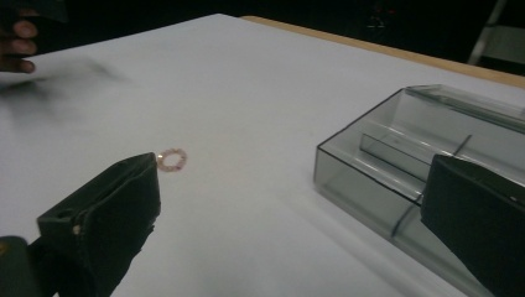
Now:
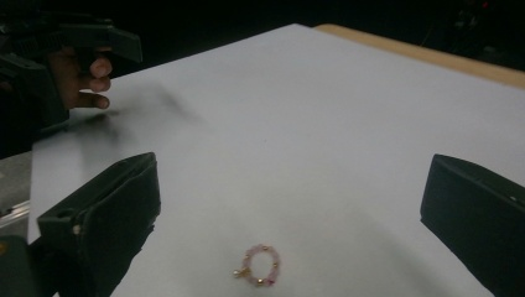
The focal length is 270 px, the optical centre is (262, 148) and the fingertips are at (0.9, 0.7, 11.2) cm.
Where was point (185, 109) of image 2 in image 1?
[115, 74]
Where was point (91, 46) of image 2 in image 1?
[13, 7]
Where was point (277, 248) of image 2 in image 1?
[185, 150]
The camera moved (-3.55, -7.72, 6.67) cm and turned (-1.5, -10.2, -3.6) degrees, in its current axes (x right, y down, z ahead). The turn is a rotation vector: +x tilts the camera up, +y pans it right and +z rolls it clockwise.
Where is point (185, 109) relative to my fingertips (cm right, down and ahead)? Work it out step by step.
Same point in image 1: (115, 74)
Lens distortion: small
Without the rotation = (115, 74) rotated by (1.5, 10.2, 3.6) degrees = (176, 65)
Disparity in y = 65 - 109 = -44 px
Pixels from centre = 65 - 148 = -83 px
Depth = (focal length · move down - pixels from centre · move ahead) / disparity = (270 · (-7.72) - (-83) · 6.67) / (-44) = (-2084.4 - (-553.61)) / (-44) = -1530.79 / (-44) = 34.8 cm
Right of the camera = (x - centre x) · depth / focal length = (185 - 262) · 34.8 / 270 = -9.9 cm
Down from the camera = (y - centre y) · depth / focal length = (109 - 148) · 34.8 / 270 = -5.0 cm
From the fingertips = (right, down, depth) - fingertips = (-9.9, -5.0, 34.8) - (0.9, 0.7, 11.2) = (-10.8, -5.7, 23.6) cm
Would the fingertips close on that exact spot? no
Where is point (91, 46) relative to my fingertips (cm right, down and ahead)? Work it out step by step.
Same point in image 1: (13, 7)
Lens distortion: small
Without the rotation = (13, 7) rotated by (1.5, 10.2, 3.6) degrees = (96, 4)
Disparity in y = 4 - 46 = -42 px
Pixels from centre = 4 - 148 = -144 px
Depth = (focal length · move down - pixels from centre · move ahead) / disparity = (270 · (-7.72) - (-144) · 6.67) / (-42) = (-2084.4 - (-960.48)) / (-42) = -1123.92 / (-42) = 26.8 cm
Right of the camera ≈ -17.2 cm
Down from the camera ≈ -10.2 cm
From the fingertips = (right, down, depth) - fingertips = (-17.2, -10.2, 26.8) - (0.9, 0.7, 11.2) = (-18.1, -10.9, 15.6) cm
Would the fingertips close on that exact spot? no
